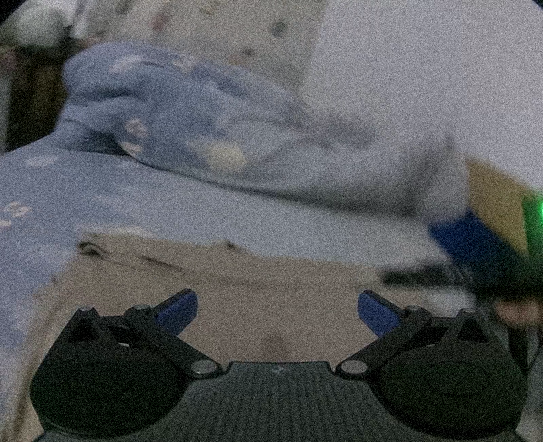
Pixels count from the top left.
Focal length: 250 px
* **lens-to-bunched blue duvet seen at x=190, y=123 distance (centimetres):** 49.0
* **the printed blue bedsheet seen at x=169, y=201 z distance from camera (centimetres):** 40.5
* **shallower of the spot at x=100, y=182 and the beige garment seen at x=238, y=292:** beige garment seen at x=238, y=292
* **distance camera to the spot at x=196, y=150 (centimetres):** 49.6
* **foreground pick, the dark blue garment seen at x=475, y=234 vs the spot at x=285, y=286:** spot at x=285, y=286
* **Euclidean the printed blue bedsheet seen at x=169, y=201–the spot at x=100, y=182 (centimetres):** 15.6
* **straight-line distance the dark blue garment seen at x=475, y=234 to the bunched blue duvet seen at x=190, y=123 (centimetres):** 97.0
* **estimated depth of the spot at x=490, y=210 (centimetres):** 92.0
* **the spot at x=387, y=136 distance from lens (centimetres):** 70.5
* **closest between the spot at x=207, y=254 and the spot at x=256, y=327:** spot at x=256, y=327
